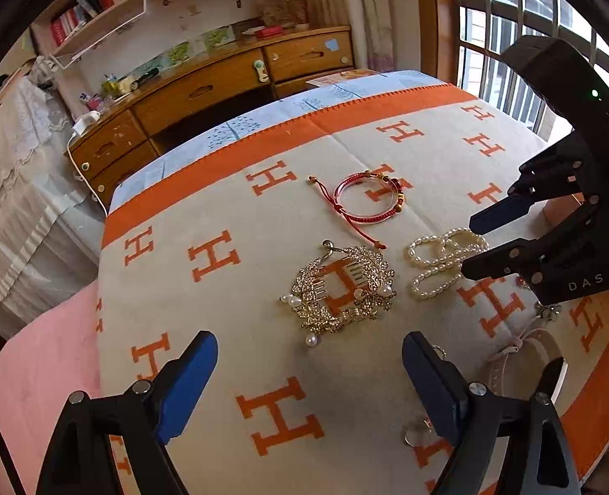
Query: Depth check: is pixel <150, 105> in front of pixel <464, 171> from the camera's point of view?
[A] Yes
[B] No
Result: B
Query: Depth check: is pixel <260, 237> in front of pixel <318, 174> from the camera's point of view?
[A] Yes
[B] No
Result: A
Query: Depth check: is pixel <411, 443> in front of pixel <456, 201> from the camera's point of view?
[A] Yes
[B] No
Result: A
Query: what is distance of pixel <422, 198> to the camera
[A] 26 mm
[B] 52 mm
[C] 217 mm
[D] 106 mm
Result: C
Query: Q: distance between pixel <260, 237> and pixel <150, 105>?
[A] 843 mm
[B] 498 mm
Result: A
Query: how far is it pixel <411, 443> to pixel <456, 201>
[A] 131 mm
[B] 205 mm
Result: B
